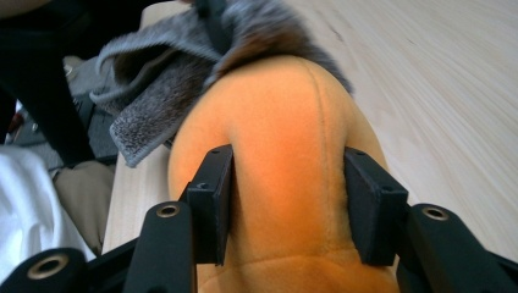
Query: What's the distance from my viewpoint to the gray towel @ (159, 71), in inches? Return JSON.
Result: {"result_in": 6.4}
